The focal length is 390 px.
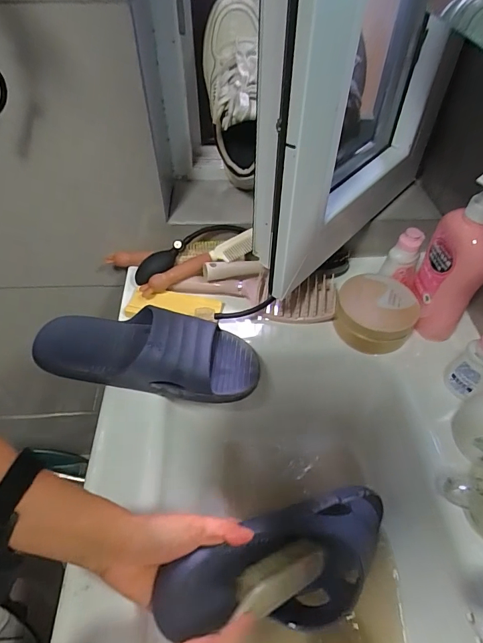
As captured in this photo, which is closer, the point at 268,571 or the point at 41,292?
the point at 268,571

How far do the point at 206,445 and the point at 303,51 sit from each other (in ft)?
1.544

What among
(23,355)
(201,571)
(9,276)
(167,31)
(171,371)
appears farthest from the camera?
(23,355)

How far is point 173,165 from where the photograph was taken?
0.653 metres

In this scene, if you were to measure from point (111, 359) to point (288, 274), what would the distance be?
24.3cm

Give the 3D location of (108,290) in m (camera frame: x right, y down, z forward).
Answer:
(-0.238, -0.056, 0.697)

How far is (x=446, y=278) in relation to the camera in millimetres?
472

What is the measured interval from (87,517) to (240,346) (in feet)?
0.890

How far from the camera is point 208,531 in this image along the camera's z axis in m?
0.332

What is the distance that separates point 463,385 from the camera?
46.7cm

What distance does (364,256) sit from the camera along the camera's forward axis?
658 mm

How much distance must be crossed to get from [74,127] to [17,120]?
0.226ft

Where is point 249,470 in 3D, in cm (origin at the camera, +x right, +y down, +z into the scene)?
(1.1, 21.4, 55.9)

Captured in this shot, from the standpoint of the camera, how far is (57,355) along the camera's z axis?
48.2 centimetres

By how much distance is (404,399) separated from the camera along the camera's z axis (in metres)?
0.550

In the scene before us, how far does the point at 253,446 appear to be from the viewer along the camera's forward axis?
1.854 feet

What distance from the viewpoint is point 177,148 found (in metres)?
0.620

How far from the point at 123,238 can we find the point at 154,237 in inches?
2.03

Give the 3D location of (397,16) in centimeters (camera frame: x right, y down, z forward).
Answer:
(22.9, -44.9, 57.4)

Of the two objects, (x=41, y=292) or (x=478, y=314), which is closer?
(x=478, y=314)

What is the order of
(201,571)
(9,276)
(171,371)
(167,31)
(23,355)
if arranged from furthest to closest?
1. (23,355)
2. (9,276)
3. (167,31)
4. (171,371)
5. (201,571)

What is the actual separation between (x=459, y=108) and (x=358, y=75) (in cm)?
16.9

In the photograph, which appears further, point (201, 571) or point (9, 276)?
point (9, 276)
